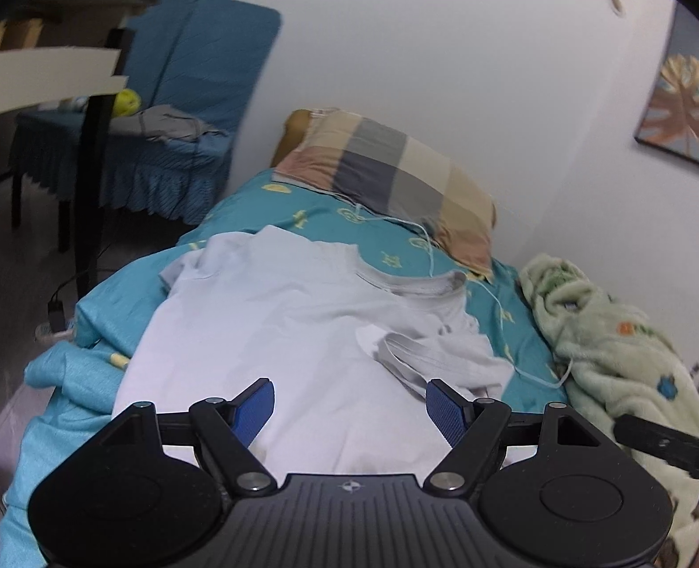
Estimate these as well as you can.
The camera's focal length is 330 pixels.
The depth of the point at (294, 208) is 68 cm.
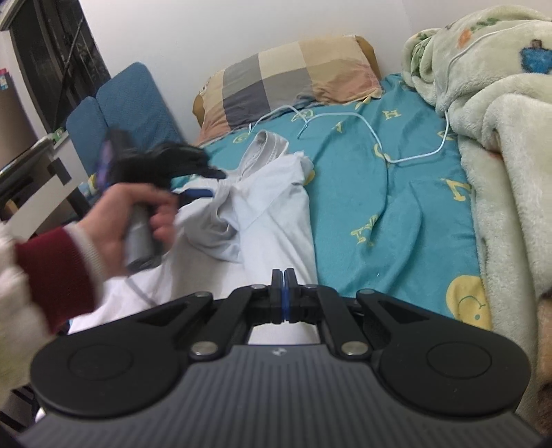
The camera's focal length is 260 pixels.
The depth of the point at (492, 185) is 17 cm.
